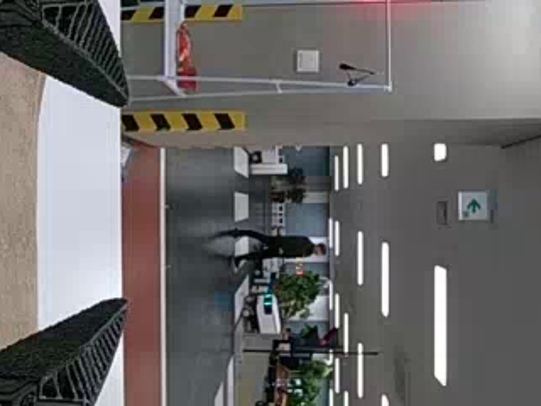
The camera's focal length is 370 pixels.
Question: I'm about to grab the white sign at [474, 200]. How wide is it?
A) 0.6 feet B) 0.8 feet C) 1.2 feet
Answer: B) 0.8 feet

Question: i need the depth for the white sign at [474, 200]
A) 9.5 feet B) 6.7 feet
Answer: A) 9.5 feet

